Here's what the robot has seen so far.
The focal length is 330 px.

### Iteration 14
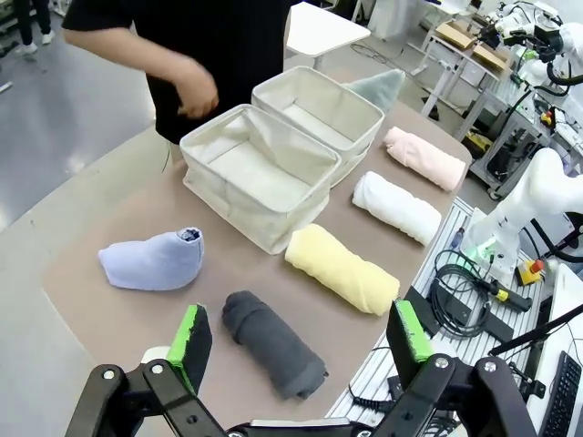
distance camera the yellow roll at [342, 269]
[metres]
0.59 m.
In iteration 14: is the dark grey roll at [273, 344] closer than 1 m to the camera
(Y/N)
Y.

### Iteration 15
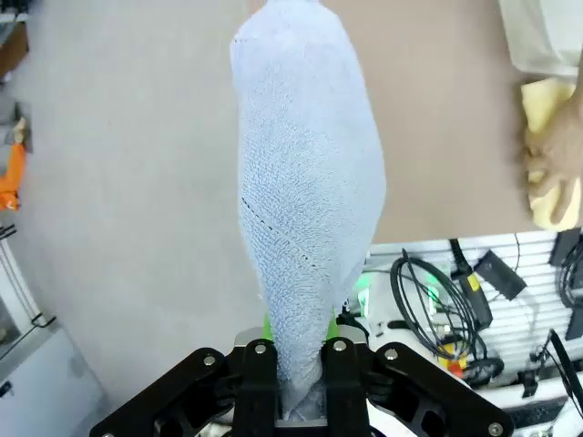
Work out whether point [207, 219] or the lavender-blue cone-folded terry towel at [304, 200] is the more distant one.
Point [207, 219].
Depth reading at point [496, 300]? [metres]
0.67 m.
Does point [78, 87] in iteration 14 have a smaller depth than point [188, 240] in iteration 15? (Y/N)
N.

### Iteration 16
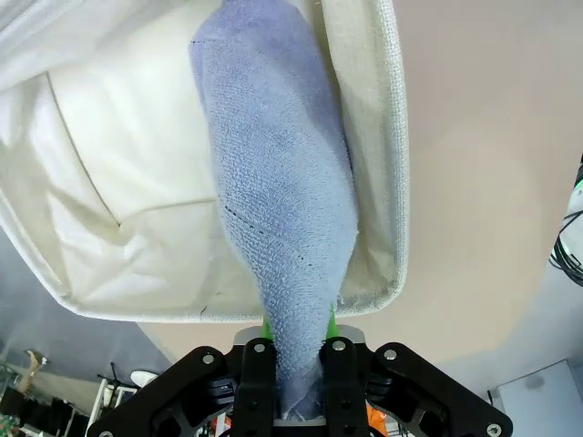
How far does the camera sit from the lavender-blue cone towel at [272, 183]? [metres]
0.13 m.
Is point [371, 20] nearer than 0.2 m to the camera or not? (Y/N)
Y.
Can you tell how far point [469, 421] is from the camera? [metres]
0.07 m.

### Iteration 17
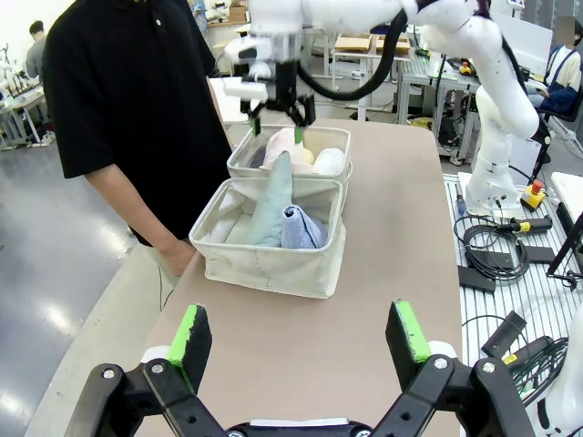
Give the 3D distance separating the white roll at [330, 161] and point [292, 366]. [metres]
0.51 m.
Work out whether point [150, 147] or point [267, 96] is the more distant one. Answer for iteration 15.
Point [150, 147].
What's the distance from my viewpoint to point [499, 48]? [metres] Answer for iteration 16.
0.21 m.
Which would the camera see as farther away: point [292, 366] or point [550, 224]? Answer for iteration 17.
Point [550, 224].
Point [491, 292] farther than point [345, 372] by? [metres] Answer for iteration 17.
0.23 m.
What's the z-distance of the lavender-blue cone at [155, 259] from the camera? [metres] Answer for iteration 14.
0.50 m.
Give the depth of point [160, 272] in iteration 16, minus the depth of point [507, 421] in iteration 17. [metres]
0.19 m.
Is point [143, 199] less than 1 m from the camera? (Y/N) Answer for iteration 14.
Y.
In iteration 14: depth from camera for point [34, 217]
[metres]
1.48 m.
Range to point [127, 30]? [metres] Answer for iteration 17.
0.54 m.
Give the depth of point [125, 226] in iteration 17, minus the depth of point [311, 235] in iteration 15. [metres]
2.11 m.
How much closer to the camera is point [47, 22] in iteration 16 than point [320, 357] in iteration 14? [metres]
0.45 m.
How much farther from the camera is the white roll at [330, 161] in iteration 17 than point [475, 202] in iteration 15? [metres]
0.35 m.
